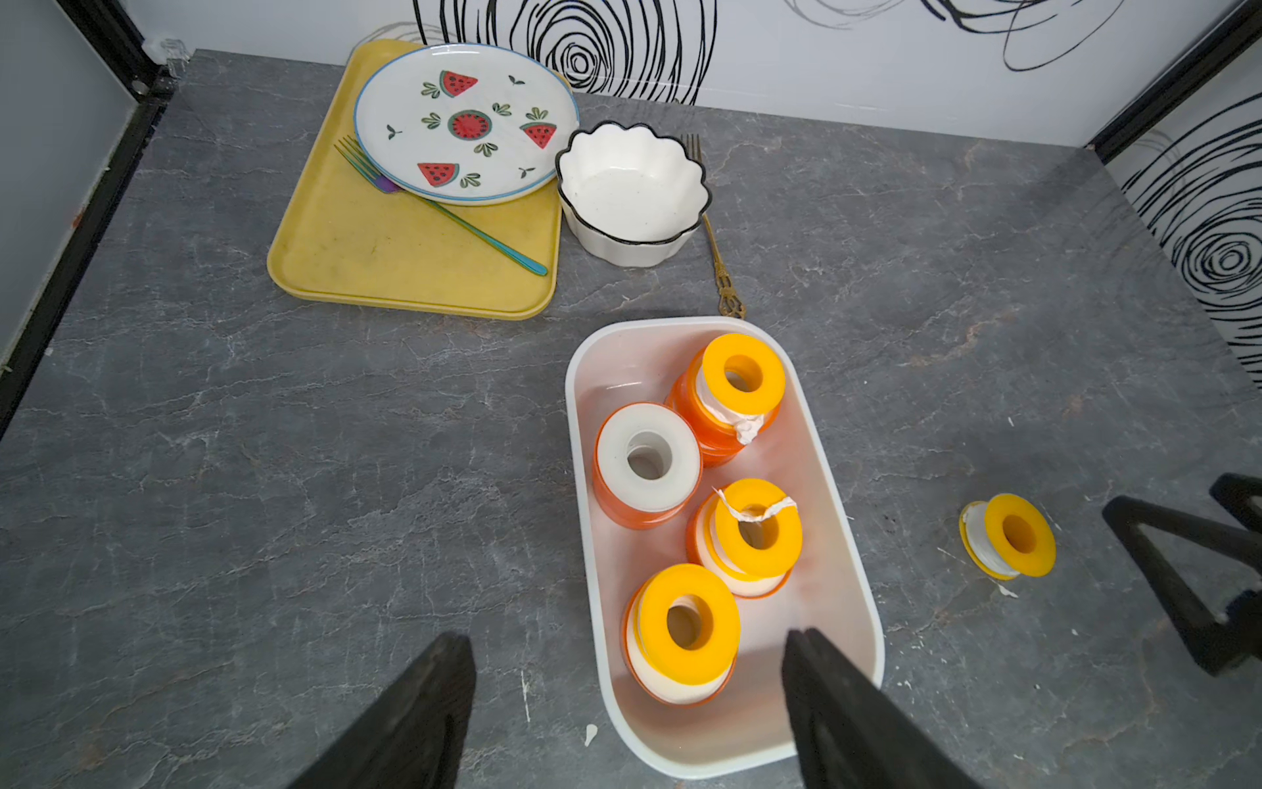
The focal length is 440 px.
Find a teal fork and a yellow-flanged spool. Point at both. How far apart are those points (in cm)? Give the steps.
Teal fork: pixel (348, 146), depth ≈ 40.2 cm
Yellow-flanged spool: pixel (1009, 544), depth ≈ 34.7 cm
Offset in the image plane ≈ 64.1 cm
Depth offset = 40.2 - 34.7 = 5.5 cm
Distance = sqrt(offset in the image plane^2 + depth offset^2) = sqrt(64.1^2 + 5.5^2) = 64.3 cm
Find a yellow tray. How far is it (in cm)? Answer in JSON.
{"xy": [365, 248], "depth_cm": 37.3}
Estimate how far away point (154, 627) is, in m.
0.26
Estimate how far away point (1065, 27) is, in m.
0.52
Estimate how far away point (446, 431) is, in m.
0.33
